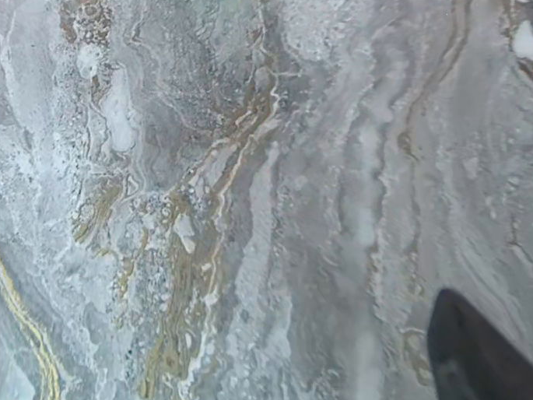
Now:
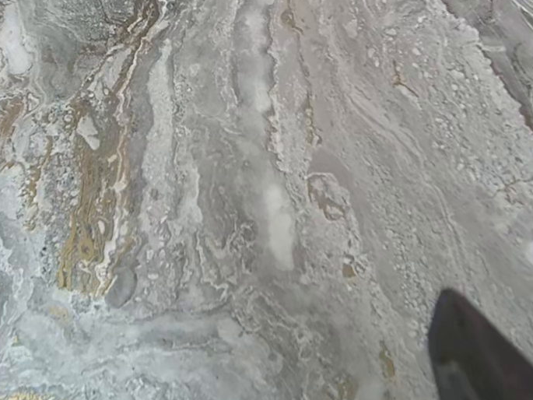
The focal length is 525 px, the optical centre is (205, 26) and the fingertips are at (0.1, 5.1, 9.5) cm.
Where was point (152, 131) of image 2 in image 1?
[250, 245]
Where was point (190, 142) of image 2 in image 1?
[287, 265]
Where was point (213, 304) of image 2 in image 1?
out of view
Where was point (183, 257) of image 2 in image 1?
[266, 392]
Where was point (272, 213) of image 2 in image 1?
[363, 364]
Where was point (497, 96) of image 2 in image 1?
out of view
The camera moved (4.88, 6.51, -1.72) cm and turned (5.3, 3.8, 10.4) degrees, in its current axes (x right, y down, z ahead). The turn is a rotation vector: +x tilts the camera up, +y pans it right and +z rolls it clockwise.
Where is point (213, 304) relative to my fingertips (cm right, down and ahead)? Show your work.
Match in image 1: out of view, so can't triangulate
Depth by eye ≈ 21.9 cm
Right of the camera ≈ 0.3 cm
Down from the camera ≈ 10.9 cm
Offset = (right, down, depth) - fingertips = (0.3, 10.9, 21.9) - (0.1, 5.1, 9.5) = (0.2, 5.8, 12.4) cm
Would the fingertips close on that exact spot? no
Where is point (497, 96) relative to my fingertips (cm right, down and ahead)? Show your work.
Match in image 1: out of view, so can't triangulate
Depth by eye ≈ 26.6 cm
Right of the camera ≈ 14.8 cm
Down from the camera ≈ 3.3 cm
Offset = (right, down, depth) - fingertips = (14.8, 3.3, 26.6) - (0.1, 5.1, 9.5) = (14.7, -1.8, 17.1) cm
Would the fingertips close on that exact spot? no
